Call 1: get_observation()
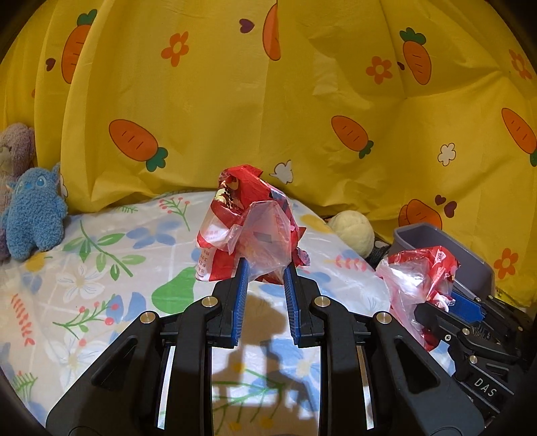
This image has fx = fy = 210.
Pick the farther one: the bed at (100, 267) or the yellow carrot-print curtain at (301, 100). The yellow carrot-print curtain.
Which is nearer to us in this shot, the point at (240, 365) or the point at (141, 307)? The point at (240, 365).
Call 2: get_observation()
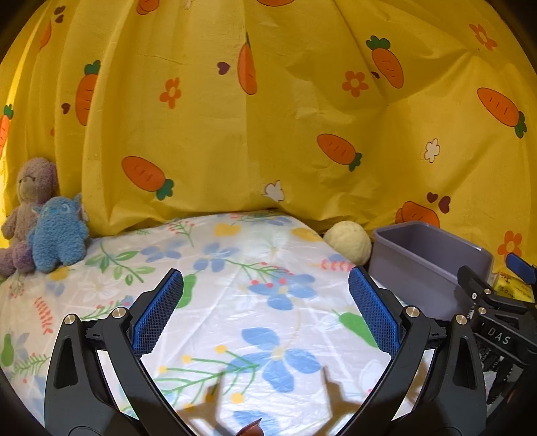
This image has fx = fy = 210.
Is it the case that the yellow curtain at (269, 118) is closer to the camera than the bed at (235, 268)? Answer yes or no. No.
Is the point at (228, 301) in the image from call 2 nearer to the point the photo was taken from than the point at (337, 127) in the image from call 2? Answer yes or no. Yes.
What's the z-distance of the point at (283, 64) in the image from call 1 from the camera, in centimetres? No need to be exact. 33 cm.
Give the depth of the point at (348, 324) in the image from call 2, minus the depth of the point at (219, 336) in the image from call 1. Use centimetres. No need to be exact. 16 cm.
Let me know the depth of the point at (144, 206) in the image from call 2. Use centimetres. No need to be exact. 50 cm.
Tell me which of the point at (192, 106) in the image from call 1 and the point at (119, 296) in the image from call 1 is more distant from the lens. The point at (192, 106) in the image from call 1.
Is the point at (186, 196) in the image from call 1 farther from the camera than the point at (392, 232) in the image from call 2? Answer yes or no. Yes.
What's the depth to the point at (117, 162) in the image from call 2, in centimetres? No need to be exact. 41 cm.
